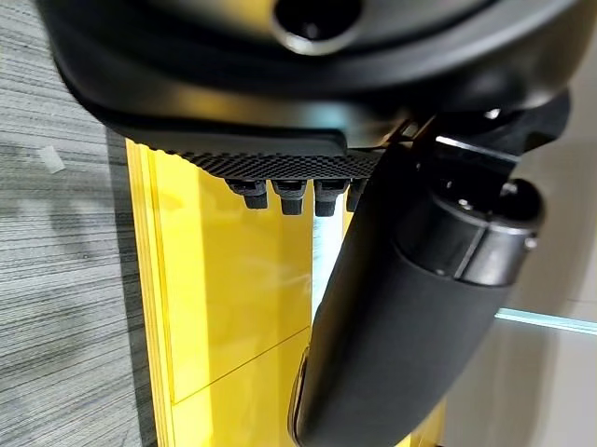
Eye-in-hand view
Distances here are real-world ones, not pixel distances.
1. How far from the point at column 326, row 380 is the point at column 294, row 399?
31 millimetres
2. Need depth of the point at column 326, row 380 from the camera.
80 millimetres
3. depth check: the point at column 27, row 250 beyond the point at column 361, row 220? (yes/no)
yes
4. does the camera sit more than 800 millimetres from the point at column 103, row 236
(yes/no)
no
5. Seen from the camera, which is farther off, the point at column 40, row 171 or the point at column 294, row 399?
the point at column 40, row 171
6. Give me the depth of the point at column 22, row 187.
452 millimetres
7. what's the real distance the point at column 40, row 171 to the point at column 22, row 187
36 millimetres
